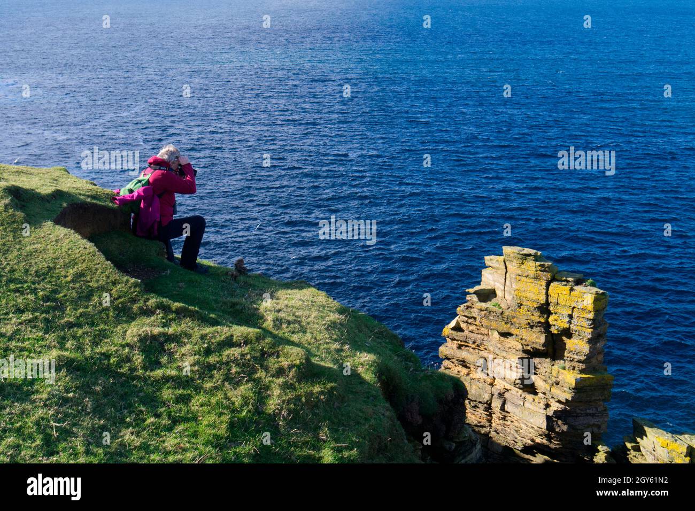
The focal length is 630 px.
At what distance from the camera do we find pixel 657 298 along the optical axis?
61.2m

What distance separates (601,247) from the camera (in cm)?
6969

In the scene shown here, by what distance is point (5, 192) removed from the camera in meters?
27.2

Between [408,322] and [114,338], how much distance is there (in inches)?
1544

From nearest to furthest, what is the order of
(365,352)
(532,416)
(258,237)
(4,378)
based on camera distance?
(4,378) → (365,352) → (532,416) → (258,237)

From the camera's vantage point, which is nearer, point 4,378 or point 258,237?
point 4,378

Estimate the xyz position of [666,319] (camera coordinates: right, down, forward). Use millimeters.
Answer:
(29672, 5934, 58125)

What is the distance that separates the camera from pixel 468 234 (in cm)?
7369

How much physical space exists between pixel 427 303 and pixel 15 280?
43.1m

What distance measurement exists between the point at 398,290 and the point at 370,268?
5.29 meters

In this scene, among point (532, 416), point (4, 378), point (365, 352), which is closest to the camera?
point (4, 378)

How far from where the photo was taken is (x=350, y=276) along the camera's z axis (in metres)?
66.1

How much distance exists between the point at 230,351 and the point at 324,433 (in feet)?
15.0

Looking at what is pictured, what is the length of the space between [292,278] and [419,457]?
41.8 metres

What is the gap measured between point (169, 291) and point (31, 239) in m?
5.82

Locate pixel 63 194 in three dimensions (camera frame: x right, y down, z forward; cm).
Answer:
(-1324, -283, 2922)

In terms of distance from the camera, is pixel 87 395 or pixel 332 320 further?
pixel 332 320

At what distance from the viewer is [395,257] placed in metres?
69.8

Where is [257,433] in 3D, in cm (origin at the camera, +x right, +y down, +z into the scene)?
(-290, 577, 2030)

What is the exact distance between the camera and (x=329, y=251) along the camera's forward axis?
71438 millimetres

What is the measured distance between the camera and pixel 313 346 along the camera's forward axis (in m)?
26.3

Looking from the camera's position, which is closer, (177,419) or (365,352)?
(177,419)

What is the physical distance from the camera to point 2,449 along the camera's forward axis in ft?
56.4
